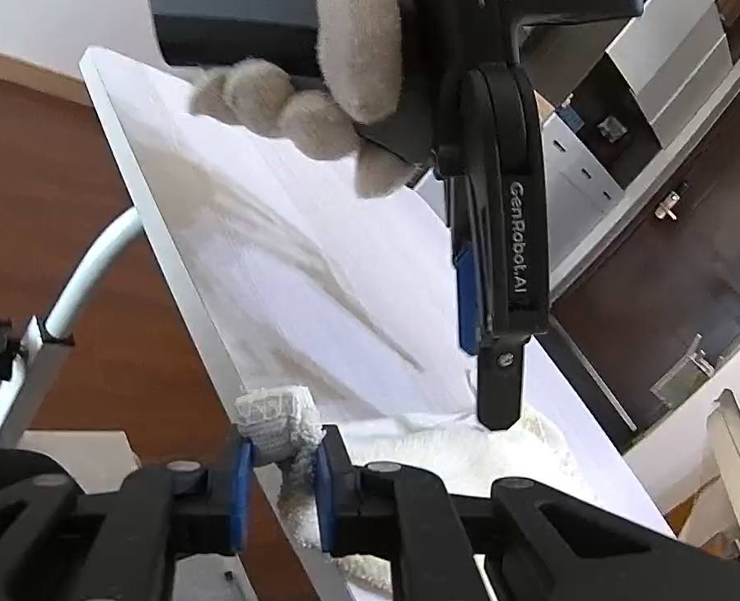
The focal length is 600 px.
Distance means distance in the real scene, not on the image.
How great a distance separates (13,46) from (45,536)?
6.029 feet

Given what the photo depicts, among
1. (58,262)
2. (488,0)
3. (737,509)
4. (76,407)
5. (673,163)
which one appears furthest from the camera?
(673,163)

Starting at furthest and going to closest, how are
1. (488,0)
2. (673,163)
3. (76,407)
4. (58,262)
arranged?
1. (673,163)
2. (58,262)
3. (76,407)
4. (488,0)

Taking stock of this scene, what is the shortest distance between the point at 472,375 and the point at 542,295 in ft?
0.57

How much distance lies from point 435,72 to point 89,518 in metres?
0.17

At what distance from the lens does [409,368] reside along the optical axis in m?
0.30

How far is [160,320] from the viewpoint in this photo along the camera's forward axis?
1257 millimetres

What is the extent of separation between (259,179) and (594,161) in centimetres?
282.6

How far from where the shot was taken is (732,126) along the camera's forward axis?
307.6cm

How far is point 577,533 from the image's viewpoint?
3.14 inches

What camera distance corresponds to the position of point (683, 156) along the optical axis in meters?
3.16

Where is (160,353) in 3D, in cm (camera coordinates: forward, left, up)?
(118.6, 42.6, -11.0)

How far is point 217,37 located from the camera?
19.7 cm

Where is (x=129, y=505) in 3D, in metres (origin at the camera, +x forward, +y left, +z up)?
(0.077, 0.033, -0.029)

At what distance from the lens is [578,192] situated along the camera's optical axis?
117.13 inches

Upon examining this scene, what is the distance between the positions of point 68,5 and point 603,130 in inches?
110.88

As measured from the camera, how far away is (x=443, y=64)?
185 mm

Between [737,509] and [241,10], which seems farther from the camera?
[737,509]

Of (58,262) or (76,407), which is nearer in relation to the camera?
(76,407)

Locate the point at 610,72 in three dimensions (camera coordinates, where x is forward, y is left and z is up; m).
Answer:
(2.498, -1.137, 1.026)

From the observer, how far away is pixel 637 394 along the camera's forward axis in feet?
10.27

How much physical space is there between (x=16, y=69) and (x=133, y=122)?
5.310 feet

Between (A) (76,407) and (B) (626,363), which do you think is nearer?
(A) (76,407)
